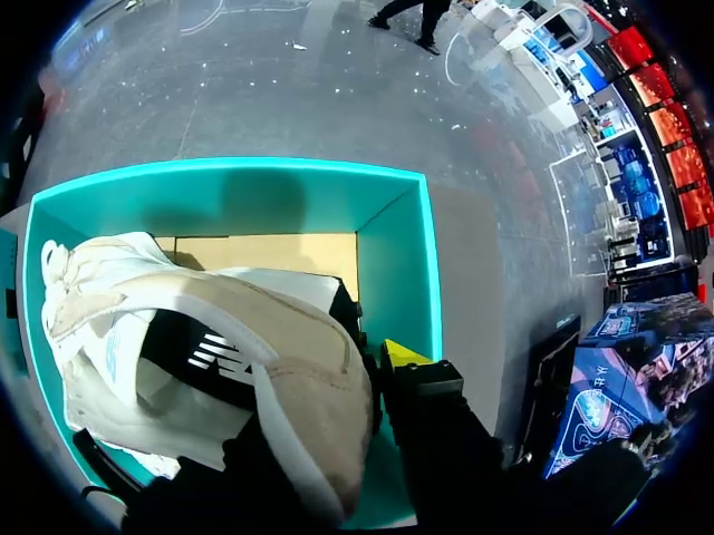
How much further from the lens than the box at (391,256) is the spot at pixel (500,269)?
Approximately 0.178 m.
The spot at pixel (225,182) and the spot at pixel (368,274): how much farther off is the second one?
Roughly 0.113 m farther from the camera.
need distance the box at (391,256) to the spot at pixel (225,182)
Straight line: 0.137 m.
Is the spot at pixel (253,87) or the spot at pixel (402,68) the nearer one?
Going with the spot at pixel (253,87).
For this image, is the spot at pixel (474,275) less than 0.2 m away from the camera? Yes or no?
No.
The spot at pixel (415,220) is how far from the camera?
I'd say 0.157 m.
